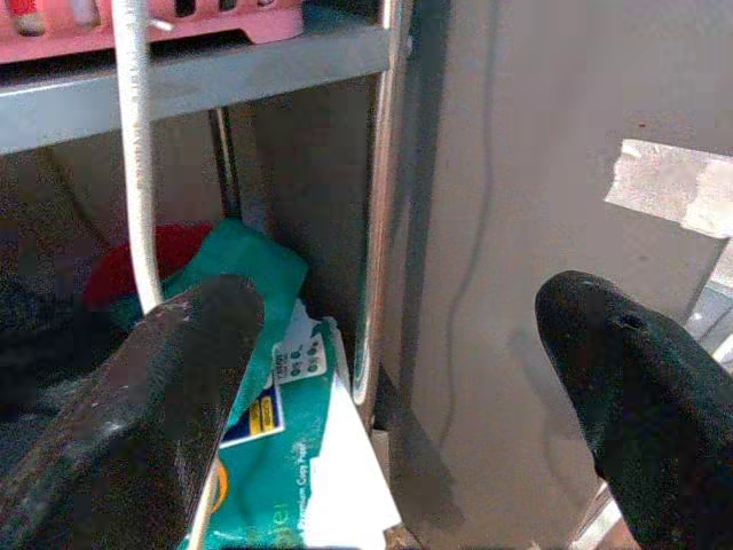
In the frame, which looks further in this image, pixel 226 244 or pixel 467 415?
pixel 226 244

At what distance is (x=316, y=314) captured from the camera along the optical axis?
2.005 feet

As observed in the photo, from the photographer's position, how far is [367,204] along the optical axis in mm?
323

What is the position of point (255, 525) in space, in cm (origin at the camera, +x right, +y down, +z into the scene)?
(-8.8, 19.2, 35.9)

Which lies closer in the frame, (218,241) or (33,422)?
(33,422)

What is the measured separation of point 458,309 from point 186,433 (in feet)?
1.119

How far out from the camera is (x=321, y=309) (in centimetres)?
59.2

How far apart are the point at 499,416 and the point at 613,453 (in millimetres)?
351

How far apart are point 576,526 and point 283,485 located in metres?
0.247

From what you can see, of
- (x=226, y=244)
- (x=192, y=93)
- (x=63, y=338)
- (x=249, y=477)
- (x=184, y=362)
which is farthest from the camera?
(x=226, y=244)

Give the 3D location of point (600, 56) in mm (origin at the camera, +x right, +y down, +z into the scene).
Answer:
(113, -108, 226)

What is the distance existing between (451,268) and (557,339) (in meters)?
0.286

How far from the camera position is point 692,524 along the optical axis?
5.9cm

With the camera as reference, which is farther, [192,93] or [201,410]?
[192,93]

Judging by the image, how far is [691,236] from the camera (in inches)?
8.90

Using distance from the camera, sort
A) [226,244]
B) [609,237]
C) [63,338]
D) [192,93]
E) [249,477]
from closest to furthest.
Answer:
1. [192,93]
2. [609,237]
3. [63,338]
4. [249,477]
5. [226,244]

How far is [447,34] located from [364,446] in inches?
13.38

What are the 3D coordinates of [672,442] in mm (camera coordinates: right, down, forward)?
(40, 22, 61)

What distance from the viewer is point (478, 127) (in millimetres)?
300

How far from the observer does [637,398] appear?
0.221 feet

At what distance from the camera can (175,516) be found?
6.7 centimetres

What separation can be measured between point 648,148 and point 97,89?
253mm

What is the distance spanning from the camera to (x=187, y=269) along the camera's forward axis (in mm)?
485
